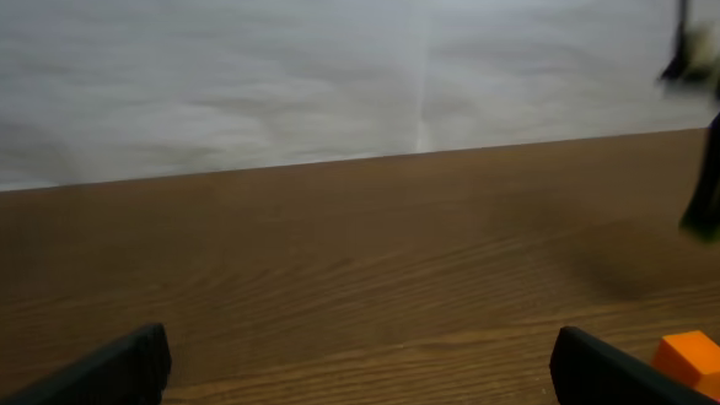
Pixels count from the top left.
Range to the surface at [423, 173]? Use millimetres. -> Around 610 millimeters.
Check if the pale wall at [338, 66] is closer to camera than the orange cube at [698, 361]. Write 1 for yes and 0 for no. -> 0
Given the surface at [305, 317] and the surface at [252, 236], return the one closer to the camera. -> The surface at [305, 317].
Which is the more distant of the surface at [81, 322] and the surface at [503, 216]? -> The surface at [503, 216].
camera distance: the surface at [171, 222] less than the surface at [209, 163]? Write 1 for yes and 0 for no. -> 1
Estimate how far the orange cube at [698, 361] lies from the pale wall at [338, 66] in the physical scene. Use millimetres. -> Around 514 millimeters.
